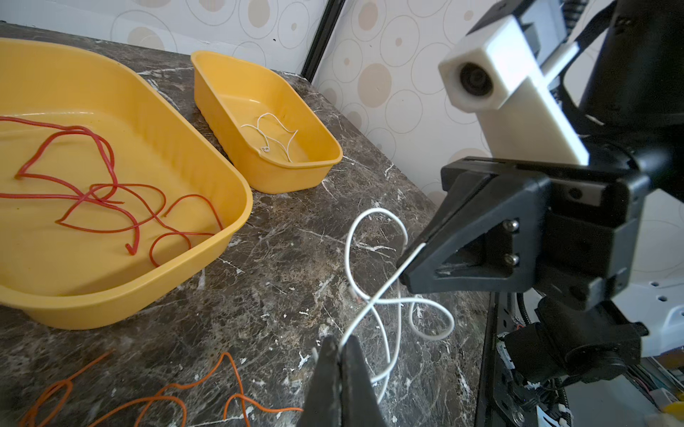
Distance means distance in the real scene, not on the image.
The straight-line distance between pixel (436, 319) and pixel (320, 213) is 0.223m.
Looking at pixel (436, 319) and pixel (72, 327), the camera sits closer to pixel (72, 327).
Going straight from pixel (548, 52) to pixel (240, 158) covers 0.295m.
